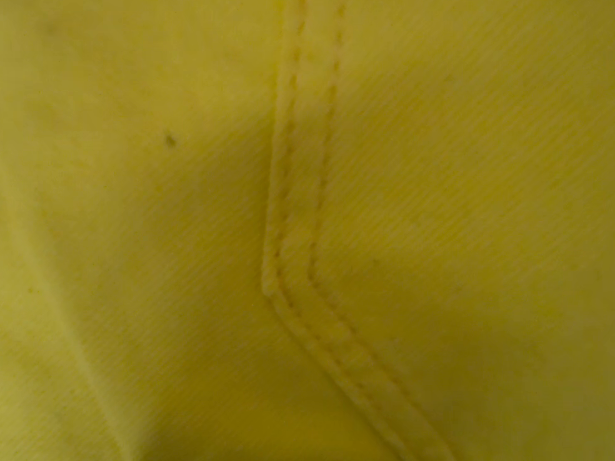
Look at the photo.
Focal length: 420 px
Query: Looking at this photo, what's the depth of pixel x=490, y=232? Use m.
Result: 0.086 metres
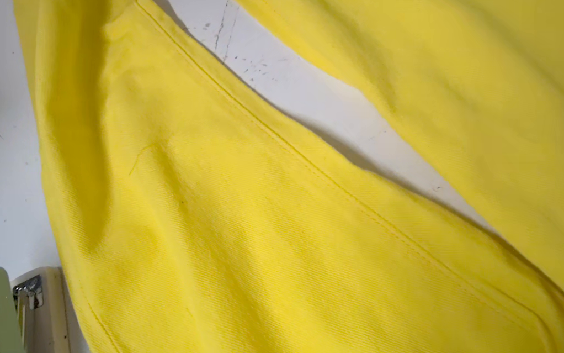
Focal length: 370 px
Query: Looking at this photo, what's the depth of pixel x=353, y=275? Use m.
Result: 0.203 metres
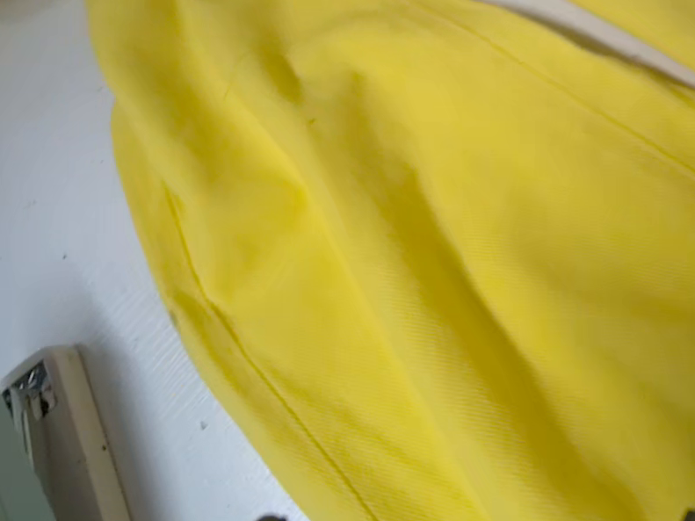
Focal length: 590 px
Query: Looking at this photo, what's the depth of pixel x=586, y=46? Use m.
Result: 0.211 metres
